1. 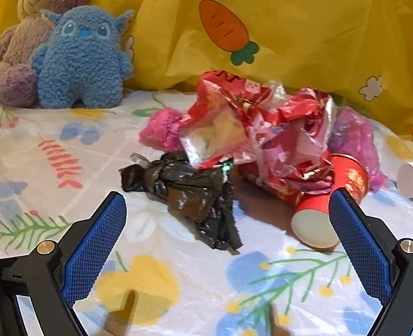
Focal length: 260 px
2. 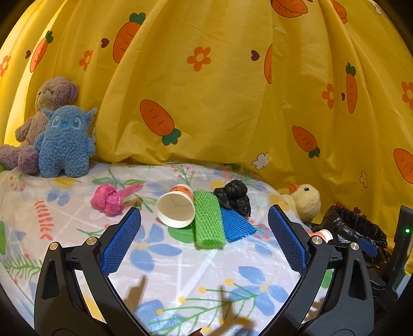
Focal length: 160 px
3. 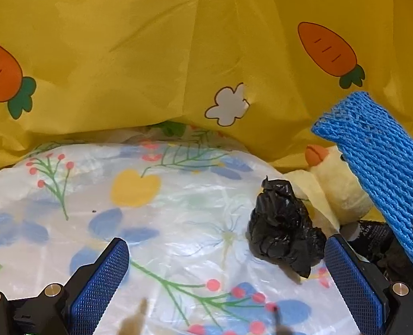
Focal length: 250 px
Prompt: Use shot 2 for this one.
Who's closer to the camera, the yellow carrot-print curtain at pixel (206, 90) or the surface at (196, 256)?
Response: The surface at (196, 256)

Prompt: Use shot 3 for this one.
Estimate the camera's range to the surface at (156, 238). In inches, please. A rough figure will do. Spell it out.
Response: Nine inches

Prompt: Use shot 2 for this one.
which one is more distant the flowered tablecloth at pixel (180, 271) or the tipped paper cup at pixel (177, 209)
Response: The tipped paper cup

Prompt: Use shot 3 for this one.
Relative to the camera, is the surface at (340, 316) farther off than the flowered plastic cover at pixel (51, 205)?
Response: No

